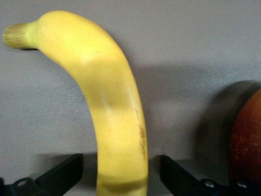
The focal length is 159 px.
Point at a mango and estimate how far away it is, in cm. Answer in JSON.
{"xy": [246, 143], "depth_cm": 9.6}
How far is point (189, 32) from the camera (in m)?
0.129
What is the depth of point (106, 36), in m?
0.102
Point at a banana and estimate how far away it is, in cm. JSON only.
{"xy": [116, 115], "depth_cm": 9.5}
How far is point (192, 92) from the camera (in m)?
0.131
